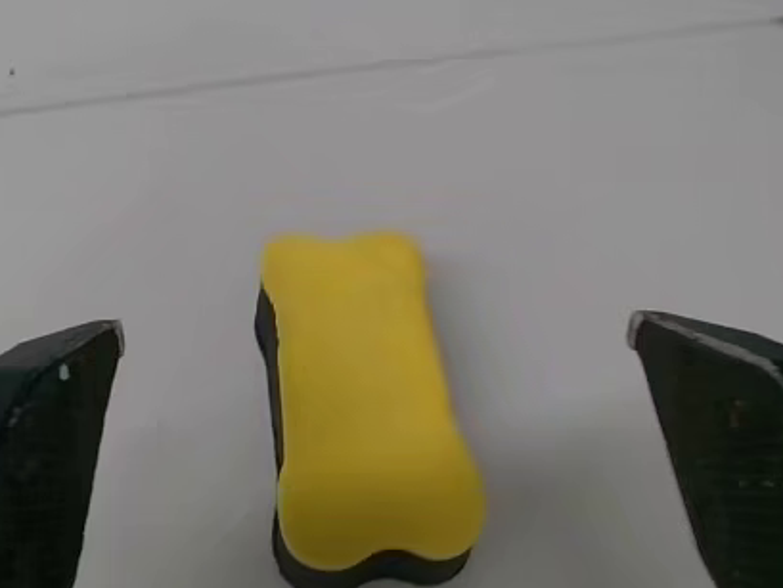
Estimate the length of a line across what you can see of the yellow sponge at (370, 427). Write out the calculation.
Physical span: about 7.1 cm
Endpoints: (355, 236), (383, 578)
Span in the image = sqrt((383 - 355)^2 + (578 - 236)^2) = 343 px
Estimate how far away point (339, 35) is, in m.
0.251
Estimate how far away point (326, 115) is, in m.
0.225
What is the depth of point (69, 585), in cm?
8.0
